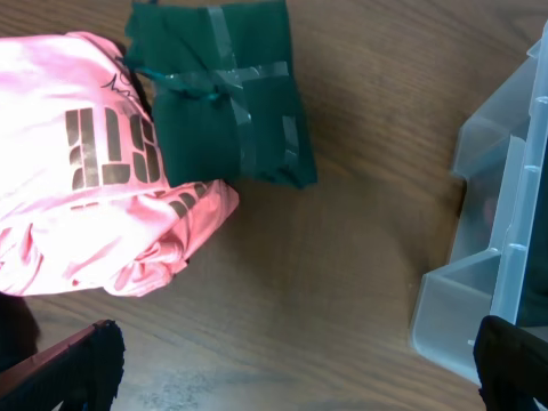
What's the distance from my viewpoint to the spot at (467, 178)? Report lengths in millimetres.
~348 mm
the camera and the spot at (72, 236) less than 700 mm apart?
Yep
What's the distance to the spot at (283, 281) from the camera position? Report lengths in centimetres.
~31.2 cm
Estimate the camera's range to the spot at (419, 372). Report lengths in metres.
~0.306 m
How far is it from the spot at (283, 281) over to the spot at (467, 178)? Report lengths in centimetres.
~20.3 cm
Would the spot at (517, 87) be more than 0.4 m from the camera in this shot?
Nope
